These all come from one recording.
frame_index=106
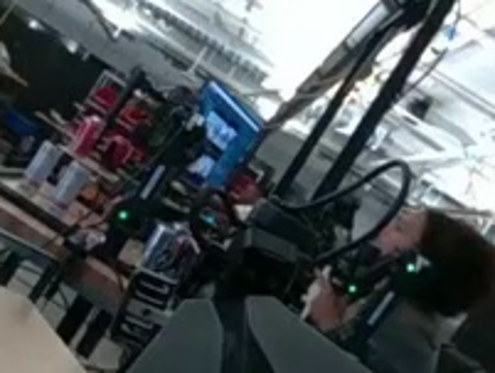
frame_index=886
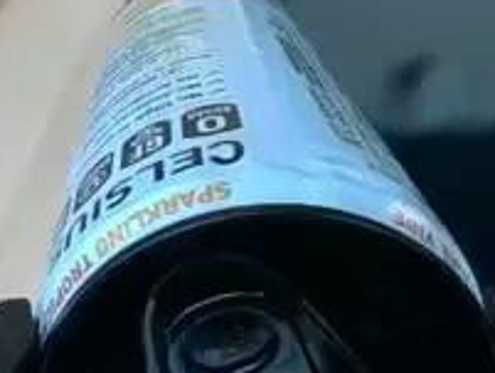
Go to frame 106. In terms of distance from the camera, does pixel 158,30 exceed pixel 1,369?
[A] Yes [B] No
A
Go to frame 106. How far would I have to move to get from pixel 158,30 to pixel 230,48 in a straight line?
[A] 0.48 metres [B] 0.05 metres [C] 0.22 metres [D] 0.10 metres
A
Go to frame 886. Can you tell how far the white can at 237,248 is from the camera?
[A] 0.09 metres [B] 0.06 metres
A
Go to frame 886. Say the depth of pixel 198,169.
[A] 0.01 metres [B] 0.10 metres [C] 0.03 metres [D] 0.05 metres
B
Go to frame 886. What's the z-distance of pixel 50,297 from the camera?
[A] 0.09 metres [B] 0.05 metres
A
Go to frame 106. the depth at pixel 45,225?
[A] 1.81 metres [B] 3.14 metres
A
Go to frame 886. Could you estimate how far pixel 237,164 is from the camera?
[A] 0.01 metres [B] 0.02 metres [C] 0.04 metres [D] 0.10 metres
D
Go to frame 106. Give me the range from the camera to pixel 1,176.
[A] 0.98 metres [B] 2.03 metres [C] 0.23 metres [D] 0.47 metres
B
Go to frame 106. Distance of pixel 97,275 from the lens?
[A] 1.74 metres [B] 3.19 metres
A
